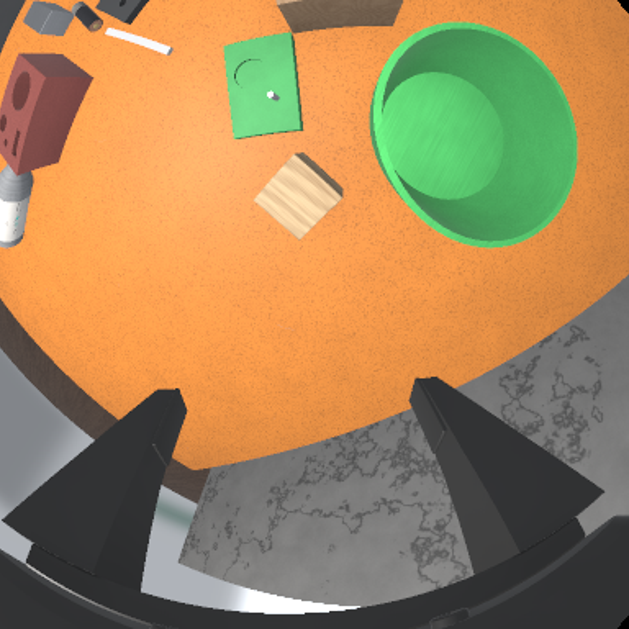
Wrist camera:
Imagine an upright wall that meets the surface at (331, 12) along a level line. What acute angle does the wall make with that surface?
about 0 degrees
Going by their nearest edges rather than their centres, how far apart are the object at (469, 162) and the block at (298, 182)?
about 3.4 centimetres
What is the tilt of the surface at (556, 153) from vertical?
about 1 degree
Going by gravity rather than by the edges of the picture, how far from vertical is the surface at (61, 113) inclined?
about 0 degrees
